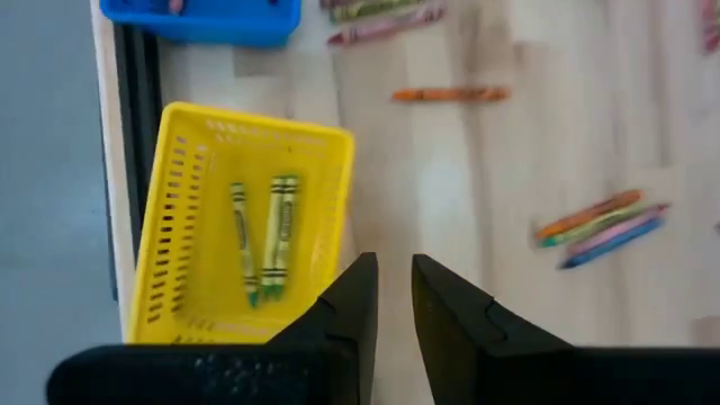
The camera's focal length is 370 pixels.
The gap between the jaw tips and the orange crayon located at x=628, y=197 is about 11 inches.
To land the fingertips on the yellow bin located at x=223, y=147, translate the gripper 4 inches left, 0 inches up and 6 inches forward.
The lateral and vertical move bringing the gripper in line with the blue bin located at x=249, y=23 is 3 inches left and 3 inches up.
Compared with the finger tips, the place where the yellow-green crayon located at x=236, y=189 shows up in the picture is higher.
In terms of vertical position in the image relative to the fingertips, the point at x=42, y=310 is further down.
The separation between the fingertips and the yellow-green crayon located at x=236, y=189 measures 7 inches.
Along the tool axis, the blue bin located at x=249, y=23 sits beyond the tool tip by 6 inches.
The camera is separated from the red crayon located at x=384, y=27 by 11 inches.
